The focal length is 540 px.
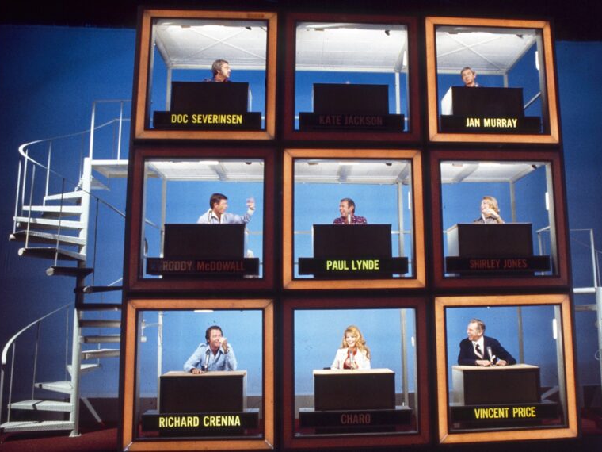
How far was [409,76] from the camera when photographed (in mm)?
5028

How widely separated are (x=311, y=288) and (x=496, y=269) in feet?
5.50

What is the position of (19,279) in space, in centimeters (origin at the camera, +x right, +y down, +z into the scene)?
(-365, 69, 724)

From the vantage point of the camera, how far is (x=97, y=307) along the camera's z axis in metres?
5.86

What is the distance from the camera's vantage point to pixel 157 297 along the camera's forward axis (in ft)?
15.5

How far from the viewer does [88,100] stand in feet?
24.8

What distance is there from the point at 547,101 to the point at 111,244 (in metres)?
5.53

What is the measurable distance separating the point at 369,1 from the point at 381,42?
1.45m

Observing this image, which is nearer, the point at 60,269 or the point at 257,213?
the point at 60,269

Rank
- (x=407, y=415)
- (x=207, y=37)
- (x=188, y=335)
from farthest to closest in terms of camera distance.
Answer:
(x=188, y=335) → (x=207, y=37) → (x=407, y=415)

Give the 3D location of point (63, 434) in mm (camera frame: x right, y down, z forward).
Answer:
(-2532, 2226, 5937)

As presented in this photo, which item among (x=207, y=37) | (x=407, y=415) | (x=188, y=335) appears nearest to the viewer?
(x=407, y=415)

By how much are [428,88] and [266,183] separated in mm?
1761

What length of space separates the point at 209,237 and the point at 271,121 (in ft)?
3.87

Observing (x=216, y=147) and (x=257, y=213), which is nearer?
(x=216, y=147)

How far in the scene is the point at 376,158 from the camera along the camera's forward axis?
494 centimetres

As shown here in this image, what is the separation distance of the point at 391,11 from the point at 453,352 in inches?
176

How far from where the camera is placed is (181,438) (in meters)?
4.55

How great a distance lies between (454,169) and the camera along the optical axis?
19.2 ft

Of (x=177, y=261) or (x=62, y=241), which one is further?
(x=62, y=241)

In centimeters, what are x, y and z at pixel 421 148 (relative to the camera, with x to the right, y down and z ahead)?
(111, -71, 493)

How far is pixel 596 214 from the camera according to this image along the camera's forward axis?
7244 mm

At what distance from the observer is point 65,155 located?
7427 millimetres
